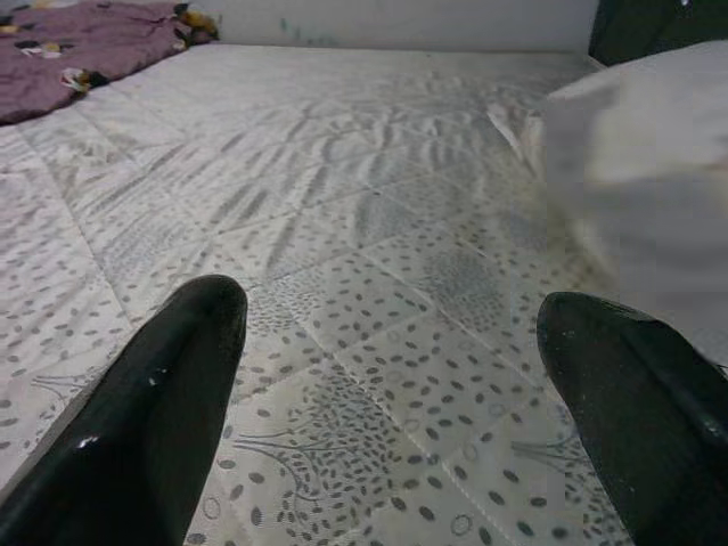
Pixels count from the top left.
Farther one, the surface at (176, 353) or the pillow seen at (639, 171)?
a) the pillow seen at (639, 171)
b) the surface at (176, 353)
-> a
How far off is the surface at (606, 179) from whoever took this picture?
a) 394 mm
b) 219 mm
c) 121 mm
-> a
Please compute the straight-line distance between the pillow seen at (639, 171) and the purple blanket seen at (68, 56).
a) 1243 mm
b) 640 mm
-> a
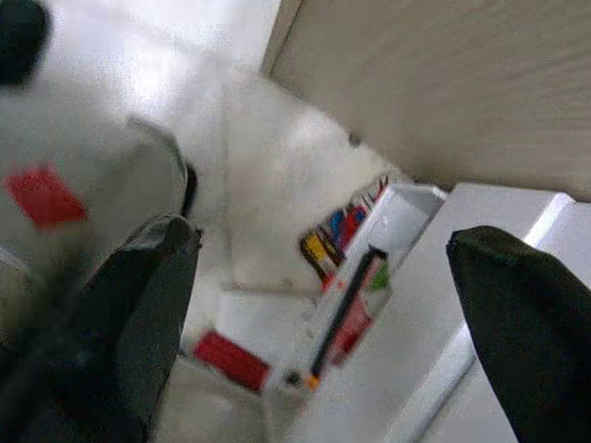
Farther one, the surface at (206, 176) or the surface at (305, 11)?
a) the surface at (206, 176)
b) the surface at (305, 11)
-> a
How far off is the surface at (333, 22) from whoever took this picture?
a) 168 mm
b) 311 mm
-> b
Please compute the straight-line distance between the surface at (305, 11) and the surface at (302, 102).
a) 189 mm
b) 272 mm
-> b
